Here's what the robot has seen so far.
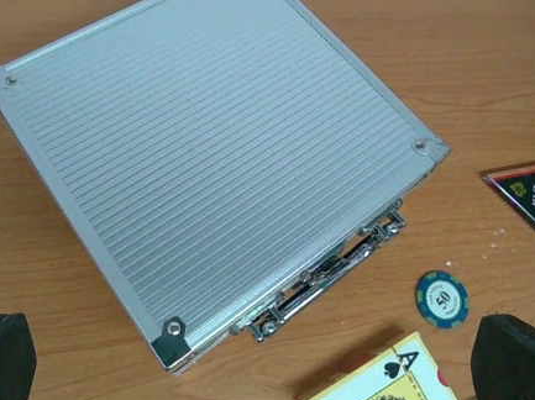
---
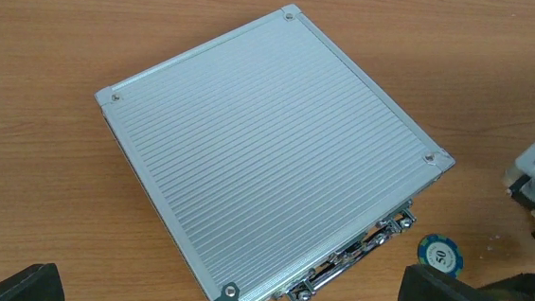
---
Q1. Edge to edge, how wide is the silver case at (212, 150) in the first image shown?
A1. 0.201 meters

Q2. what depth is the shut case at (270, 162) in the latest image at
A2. 0.274 meters

